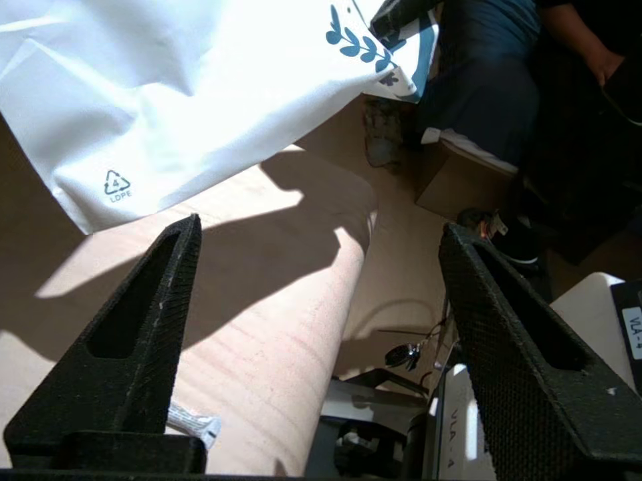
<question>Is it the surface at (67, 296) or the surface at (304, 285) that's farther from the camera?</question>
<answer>surface at (304, 285)</answer>
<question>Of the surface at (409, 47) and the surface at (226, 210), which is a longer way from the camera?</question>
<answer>surface at (226, 210)</answer>
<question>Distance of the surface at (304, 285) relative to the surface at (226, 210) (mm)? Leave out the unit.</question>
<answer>93</answer>
